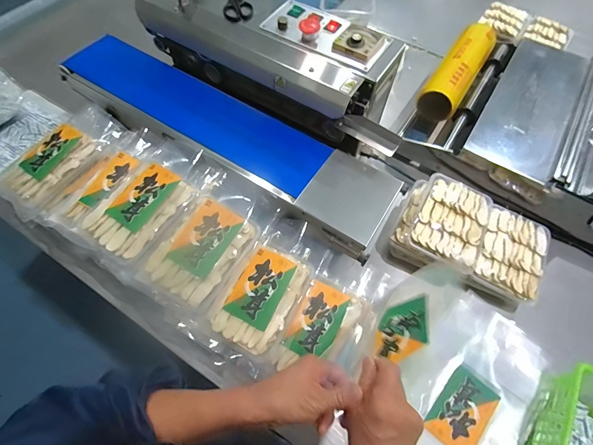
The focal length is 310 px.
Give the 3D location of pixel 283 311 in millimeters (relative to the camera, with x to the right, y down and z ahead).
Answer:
(-22, 148, 512)

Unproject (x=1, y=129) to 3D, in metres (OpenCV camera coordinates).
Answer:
(-0.719, -0.228, 0.752)

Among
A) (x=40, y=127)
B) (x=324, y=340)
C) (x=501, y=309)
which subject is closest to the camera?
(x=324, y=340)

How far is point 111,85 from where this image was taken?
0.814m

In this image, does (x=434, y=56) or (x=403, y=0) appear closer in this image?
(x=434, y=56)

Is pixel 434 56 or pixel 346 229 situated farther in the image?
pixel 434 56

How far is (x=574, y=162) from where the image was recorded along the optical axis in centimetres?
63.1

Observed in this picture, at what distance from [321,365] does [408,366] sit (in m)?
0.243

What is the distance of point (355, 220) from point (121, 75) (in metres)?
0.717

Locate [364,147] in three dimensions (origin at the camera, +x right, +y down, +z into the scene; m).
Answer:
(0.160, -0.176, 0.727)

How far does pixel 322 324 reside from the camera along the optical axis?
509 mm

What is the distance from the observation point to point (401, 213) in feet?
2.158

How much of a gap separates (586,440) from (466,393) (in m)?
0.180

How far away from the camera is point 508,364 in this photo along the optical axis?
21.24 inches

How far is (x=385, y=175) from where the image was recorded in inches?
22.51

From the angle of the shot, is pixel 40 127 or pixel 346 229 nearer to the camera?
pixel 346 229

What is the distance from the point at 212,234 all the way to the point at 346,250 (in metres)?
0.229

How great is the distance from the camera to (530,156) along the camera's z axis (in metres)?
0.650

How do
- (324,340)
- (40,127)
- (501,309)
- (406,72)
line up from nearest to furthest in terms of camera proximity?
1. (324,340)
2. (501,309)
3. (40,127)
4. (406,72)

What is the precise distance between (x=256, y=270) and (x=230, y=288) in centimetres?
5.2

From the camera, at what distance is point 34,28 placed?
40.00 inches

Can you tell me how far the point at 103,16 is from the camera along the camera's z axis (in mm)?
1187

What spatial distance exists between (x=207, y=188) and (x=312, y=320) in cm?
29.9
